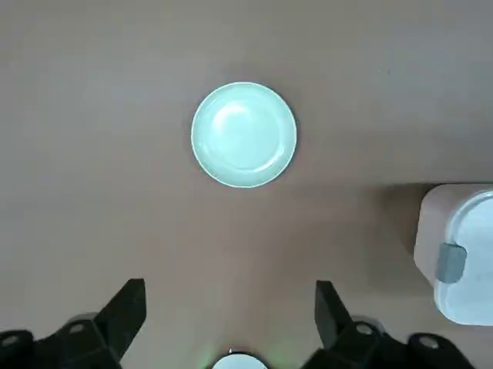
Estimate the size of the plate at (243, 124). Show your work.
Real span ≈ 19.9 cm
Edges: (243, 82), (243, 187)
Apparent span = 187 − 82 = 105 px
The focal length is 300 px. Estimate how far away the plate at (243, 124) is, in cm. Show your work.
Distance from the camera = focal length × real span / apparent span = 300 × 19.9 / 105 = 56.9 cm
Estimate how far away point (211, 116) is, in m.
0.57
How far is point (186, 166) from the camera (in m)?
0.61
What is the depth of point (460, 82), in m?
0.55
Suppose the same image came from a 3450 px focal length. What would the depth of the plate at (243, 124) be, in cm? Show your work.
Distance from the camera = focal length × real span / apparent span = 3450 × 19.9 / 105 = 653.9 cm
